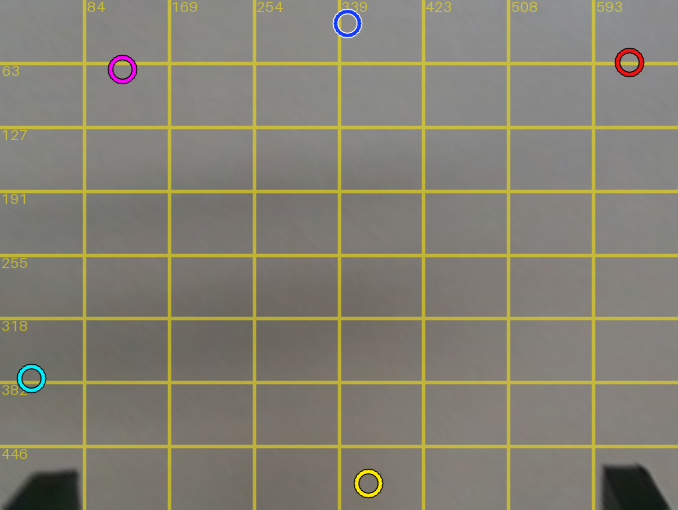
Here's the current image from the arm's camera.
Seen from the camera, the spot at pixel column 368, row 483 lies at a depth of 67.7 cm.
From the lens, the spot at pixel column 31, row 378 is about 68.5 cm away.
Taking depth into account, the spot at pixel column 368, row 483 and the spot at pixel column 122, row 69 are 35.0 cm apart.
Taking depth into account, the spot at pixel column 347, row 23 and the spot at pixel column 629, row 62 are 19.3 cm apart.
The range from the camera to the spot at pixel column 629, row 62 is 57.9 cm.
